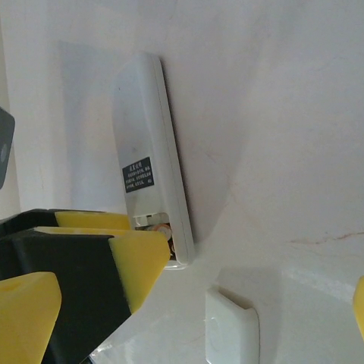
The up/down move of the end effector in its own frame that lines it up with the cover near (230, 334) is 69 mm down.
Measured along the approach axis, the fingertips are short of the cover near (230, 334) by 35 mm.
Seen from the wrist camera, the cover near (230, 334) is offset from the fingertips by 13 mm to the right.
